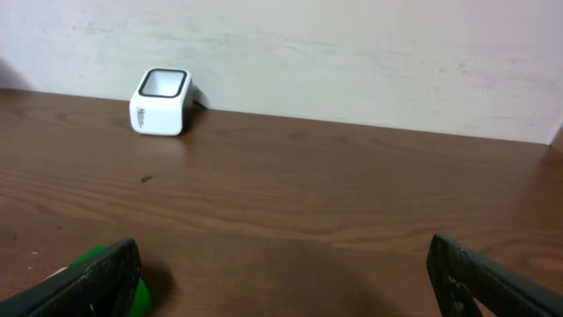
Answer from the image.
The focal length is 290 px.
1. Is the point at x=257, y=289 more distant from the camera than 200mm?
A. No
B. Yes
B
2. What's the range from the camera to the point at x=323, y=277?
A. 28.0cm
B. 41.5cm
A
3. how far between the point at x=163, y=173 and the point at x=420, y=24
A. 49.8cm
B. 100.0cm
A
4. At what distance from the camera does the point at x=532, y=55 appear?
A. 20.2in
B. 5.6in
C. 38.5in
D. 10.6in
A
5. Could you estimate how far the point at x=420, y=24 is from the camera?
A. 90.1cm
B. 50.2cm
B
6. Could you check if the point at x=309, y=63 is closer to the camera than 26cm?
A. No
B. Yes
A
